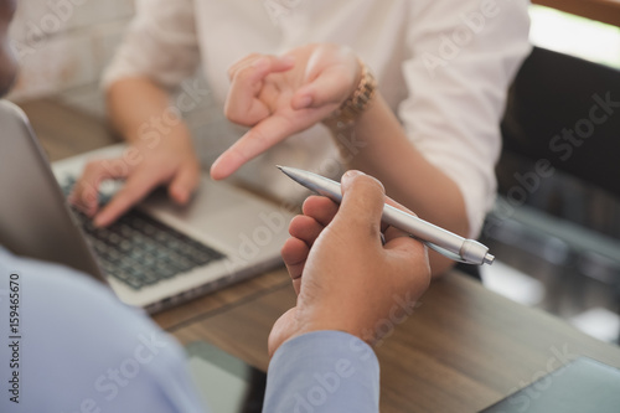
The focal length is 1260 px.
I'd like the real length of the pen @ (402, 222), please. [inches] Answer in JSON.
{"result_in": 5.6}
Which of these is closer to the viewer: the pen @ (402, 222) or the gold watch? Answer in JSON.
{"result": "pen"}
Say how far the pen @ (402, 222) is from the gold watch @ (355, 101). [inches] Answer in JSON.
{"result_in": 9.7}
